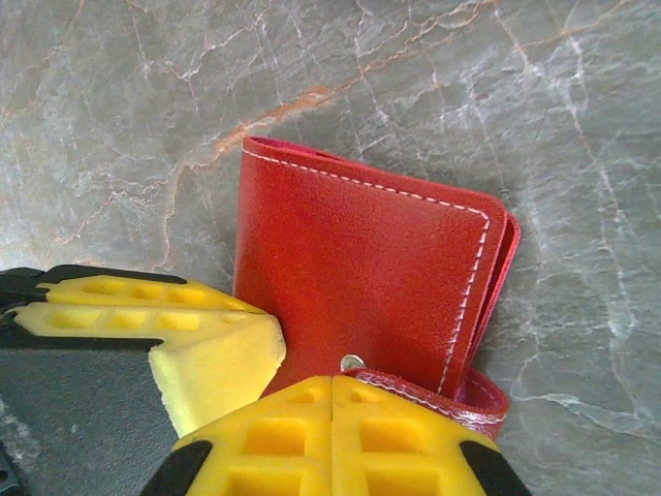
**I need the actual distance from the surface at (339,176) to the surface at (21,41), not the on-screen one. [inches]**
Close to 8.8 inches.

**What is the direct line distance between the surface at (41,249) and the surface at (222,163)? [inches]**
Somewhere around 7.2 inches.

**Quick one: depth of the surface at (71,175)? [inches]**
Around 8.2 inches.

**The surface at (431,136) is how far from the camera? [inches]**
I'd say 3.9 inches.

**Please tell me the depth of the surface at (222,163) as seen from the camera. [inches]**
I'd say 5.6 inches.

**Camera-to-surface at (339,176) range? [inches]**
Somewhere near 3.8 inches.

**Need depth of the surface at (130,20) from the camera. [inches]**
The depth is 6.2 inches.

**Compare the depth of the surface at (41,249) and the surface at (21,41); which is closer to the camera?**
The surface at (21,41) is closest.

